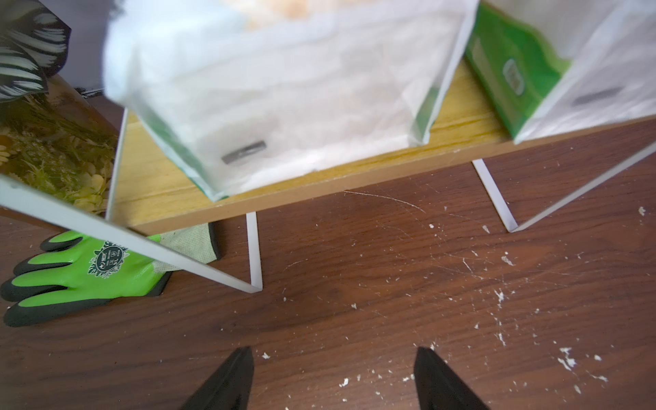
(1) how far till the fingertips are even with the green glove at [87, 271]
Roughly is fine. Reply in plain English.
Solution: Measured along the approach axis, the fingertips are short of the green glove at [87, 271] by 0.13 m.
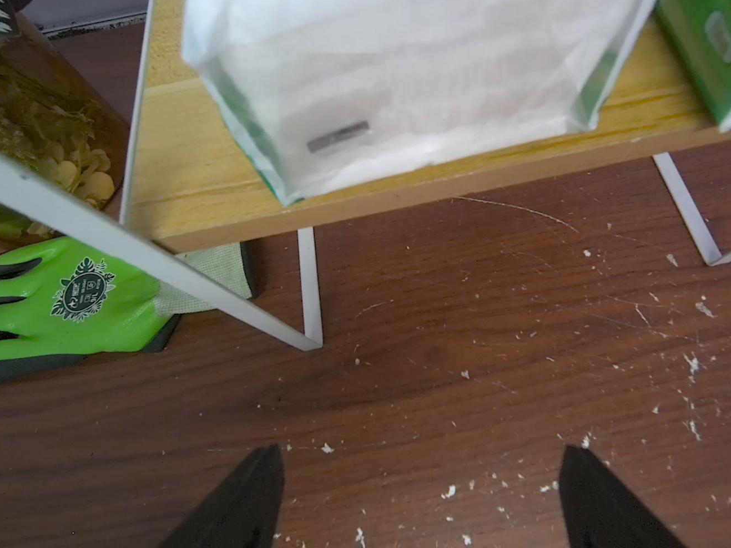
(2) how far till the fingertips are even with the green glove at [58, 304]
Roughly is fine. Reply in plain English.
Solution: Measured along the approach axis, the fingertips are short of the green glove at [58, 304] by 0.15 m.
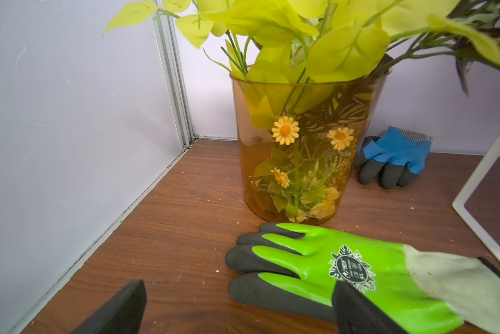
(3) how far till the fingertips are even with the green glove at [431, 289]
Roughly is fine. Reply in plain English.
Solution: Measured along the approach axis, the fingertips are short of the green glove at [431, 289] by 0.05 m.
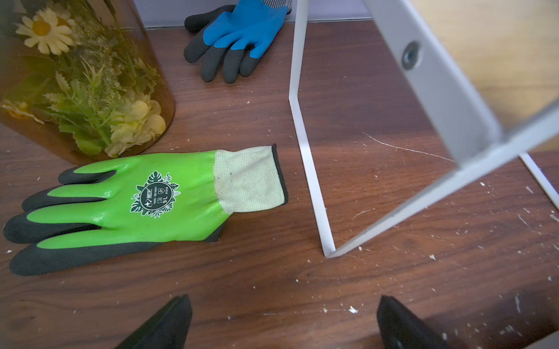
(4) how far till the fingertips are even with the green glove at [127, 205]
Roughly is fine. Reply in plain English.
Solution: Measured along the approach axis, the fingertips are short of the green glove at [127, 205] by 0.09 m.
